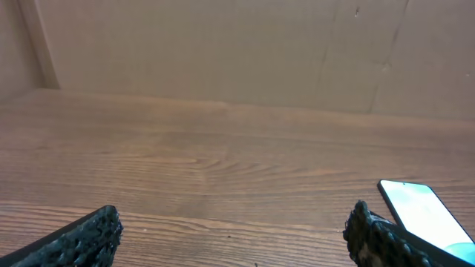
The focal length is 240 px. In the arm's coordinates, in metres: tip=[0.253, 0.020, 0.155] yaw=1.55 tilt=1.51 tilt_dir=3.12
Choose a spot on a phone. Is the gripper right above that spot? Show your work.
Phone: at (421, 213)
Going straight down, the gripper lands: below the picture
Error right in the picture ≈ 0.256 m
Error up in the picture ≈ 0.157 m
Picture right, in the arm's axes = (cos(yaw), sin(yaw)) = (cos(1.55), sin(1.55)) = (0.021, 1.000)
Picture up, in the arm's axes = (-sin(yaw), cos(yaw)) = (-1.000, 0.021)
Move = error right × picture right + error up × picture up = 0.256 × (0.021, 1.000) + 0.157 × (-1.000, 0.021) = (-0.152, 0.259) m
New position = tip + move = (0.253, 0.020) + (-0.152, 0.259) = (0.101, 0.279) m
Distance to move = √((-0.152)² + 0.259²) = 0.300 m
Lined up (within 0.02 m)? 0.300 ≥ 0.02, so no
